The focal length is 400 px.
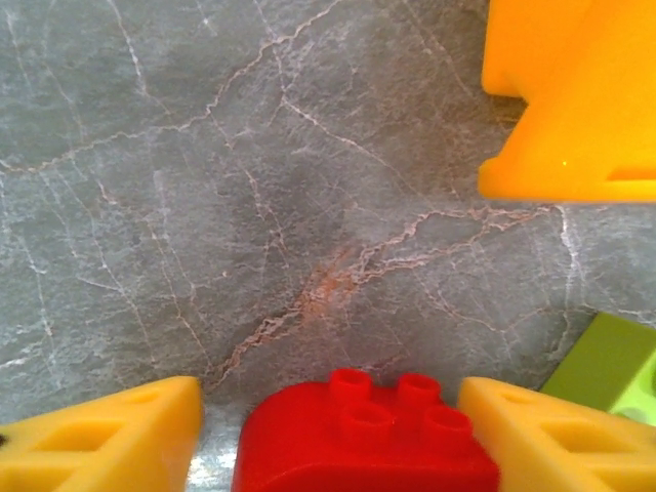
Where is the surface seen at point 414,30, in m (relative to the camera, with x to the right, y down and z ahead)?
(0.021, -0.049, 0.091)

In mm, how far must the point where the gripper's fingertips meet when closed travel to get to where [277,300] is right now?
25

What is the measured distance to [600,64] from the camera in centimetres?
4.7

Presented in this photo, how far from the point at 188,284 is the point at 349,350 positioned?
0.041m

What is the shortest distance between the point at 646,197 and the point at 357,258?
0.181ft

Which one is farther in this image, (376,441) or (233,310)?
(233,310)

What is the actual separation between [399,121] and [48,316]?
91 millimetres

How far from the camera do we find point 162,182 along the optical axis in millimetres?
89

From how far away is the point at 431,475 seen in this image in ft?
0.221

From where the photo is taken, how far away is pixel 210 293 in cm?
9.2

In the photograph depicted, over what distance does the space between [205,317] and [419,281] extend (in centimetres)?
5.1

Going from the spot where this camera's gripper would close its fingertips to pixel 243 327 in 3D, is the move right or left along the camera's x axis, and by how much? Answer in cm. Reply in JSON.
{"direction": "left", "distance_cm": 2.0}

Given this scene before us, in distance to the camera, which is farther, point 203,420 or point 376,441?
point 203,420

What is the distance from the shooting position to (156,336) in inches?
3.63

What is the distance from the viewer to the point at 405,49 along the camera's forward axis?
0.299ft

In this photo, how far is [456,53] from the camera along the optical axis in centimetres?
9.2

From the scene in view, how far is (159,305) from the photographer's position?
9.2 centimetres

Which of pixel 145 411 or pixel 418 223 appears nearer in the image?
pixel 145 411

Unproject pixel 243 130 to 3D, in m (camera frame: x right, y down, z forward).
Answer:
(-0.018, -0.026, 0.089)

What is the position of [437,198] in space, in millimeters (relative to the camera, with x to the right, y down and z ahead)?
(27, -12, 96)

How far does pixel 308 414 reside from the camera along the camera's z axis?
83 mm

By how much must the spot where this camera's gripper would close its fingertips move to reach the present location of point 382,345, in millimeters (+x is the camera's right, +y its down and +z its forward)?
(13, -11, 4)

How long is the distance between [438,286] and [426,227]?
0.015 metres

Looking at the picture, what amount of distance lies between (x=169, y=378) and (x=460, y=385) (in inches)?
2.76
